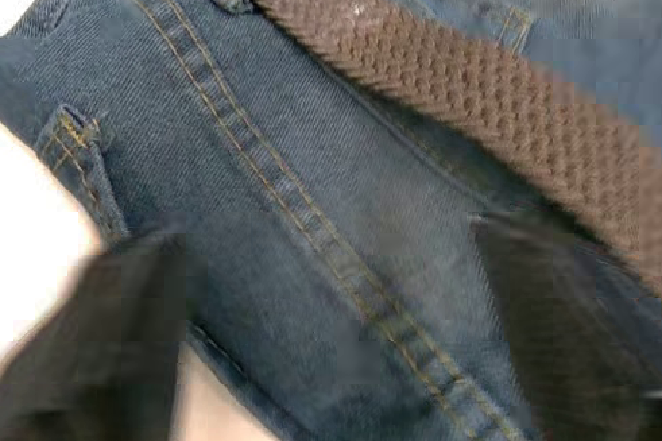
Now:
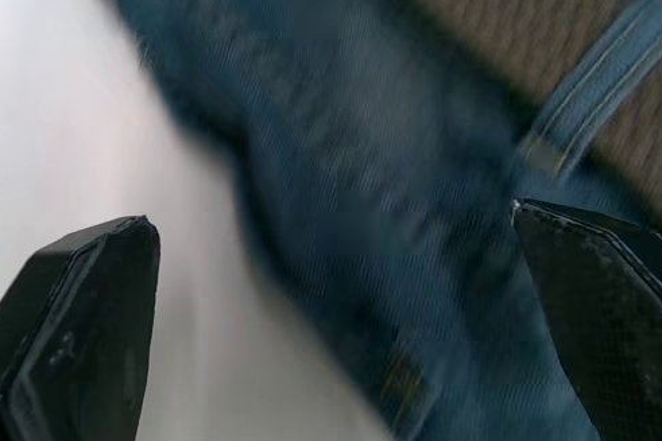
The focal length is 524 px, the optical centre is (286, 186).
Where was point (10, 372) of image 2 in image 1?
on the gripper
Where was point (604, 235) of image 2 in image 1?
on the gripper
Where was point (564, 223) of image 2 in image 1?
on the gripper
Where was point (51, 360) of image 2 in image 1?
on the gripper
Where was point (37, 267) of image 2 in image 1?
on the gripper
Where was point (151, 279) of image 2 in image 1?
on the gripper
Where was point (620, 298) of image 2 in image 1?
on the gripper
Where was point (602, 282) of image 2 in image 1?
on the gripper
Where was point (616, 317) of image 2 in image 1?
on the gripper
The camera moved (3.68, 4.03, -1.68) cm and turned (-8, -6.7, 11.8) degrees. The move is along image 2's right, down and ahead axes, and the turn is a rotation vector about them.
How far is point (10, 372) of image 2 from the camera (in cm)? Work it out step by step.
In image 1: it moves with the camera, so can't triangulate
Depth by eye ≈ 5.6 cm
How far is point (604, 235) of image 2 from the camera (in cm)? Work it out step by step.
In image 1: it moves with the camera, so can't triangulate
Depth by eye ≈ 7.4 cm
